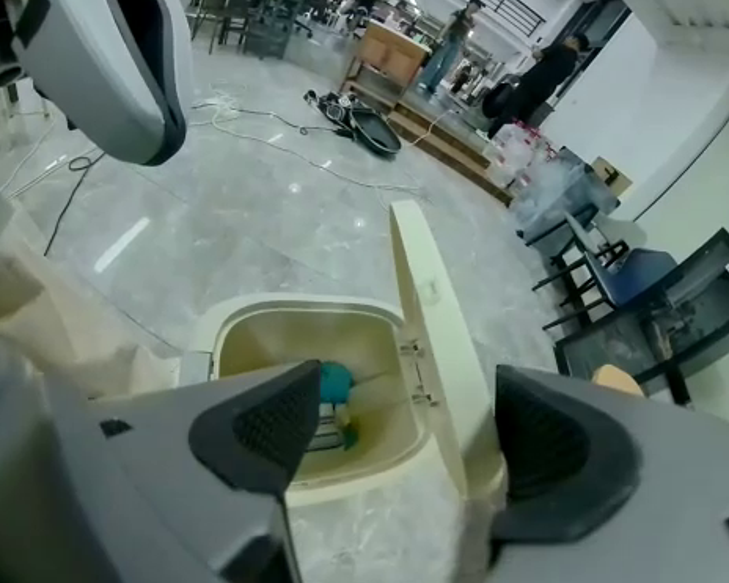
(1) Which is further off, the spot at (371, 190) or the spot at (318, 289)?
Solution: spot at (371, 190)
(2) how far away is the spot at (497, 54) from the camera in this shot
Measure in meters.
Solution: 3.661
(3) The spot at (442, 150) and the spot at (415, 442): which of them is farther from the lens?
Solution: spot at (442, 150)
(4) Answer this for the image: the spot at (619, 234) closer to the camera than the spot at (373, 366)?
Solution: No.
